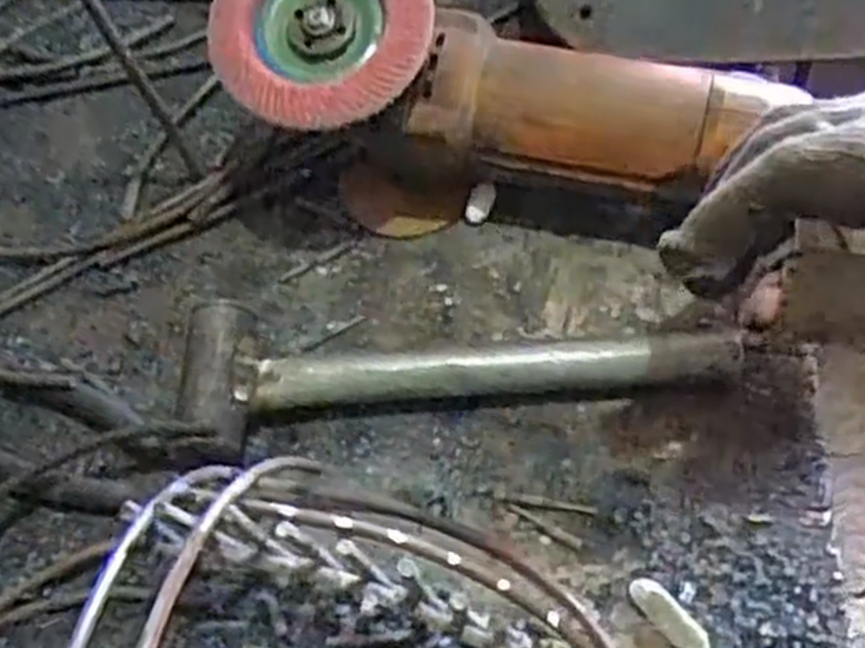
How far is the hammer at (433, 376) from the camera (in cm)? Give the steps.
Edges: (187, 341), (733, 373)
Actual span across the view ~ 23.9 cm
Span in the image = sqrt((733 - 187)**2 + (373 - 341)**2) = 547 px
Focal length ~ 980 px
Depth = focal length * actual span / span in the image = 980 * 23.9 / 547 = 42.8 cm
